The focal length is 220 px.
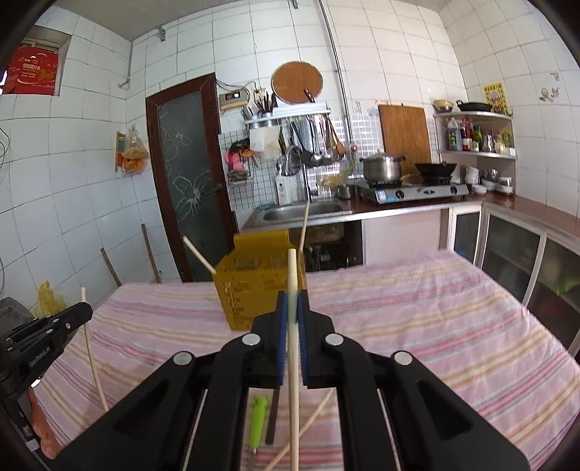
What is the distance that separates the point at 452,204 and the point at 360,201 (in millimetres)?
593

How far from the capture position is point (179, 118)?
4.671ft

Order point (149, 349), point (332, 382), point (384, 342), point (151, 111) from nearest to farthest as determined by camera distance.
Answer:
1. point (332, 382)
2. point (384, 342)
3. point (149, 349)
4. point (151, 111)

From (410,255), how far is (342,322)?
3.456 ft

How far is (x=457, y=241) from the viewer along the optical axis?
3.725 ft

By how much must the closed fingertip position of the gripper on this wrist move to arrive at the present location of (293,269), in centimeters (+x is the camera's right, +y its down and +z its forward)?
(0.1, -1.7, 1.0)

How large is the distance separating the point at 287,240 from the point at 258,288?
0.104 m

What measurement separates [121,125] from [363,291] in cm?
212.3

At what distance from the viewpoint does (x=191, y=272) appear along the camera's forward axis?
6.022 feet

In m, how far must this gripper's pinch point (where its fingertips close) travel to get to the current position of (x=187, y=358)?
0.078

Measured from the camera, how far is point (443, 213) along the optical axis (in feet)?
3.665

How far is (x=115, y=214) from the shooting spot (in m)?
1.323

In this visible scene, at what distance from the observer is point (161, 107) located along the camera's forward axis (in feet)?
4.523

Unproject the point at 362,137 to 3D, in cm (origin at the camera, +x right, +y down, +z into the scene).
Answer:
(52.7, -73.7, 146.6)

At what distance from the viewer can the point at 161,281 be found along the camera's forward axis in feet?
6.068

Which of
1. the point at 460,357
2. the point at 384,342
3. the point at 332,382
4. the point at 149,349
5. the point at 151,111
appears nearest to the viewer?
the point at 332,382

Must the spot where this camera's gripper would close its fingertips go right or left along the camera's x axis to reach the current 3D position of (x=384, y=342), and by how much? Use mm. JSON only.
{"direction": "right", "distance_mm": 147}

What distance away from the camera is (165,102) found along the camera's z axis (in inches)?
53.41

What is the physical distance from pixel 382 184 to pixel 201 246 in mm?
1461

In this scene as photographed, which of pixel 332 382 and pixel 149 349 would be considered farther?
pixel 149 349

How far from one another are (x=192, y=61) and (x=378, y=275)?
196.9cm

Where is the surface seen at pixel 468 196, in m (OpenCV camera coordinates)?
(1.207, -0.278, 1.146)

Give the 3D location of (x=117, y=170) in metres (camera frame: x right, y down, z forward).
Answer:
(-1.393, -0.539, 1.337)

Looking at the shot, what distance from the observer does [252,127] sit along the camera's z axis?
4.505ft

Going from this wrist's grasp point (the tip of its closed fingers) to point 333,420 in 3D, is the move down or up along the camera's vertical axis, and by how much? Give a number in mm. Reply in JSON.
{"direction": "down", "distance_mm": 182}

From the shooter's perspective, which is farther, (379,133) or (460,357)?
(379,133)

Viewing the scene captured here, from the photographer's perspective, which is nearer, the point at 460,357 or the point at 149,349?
the point at 460,357
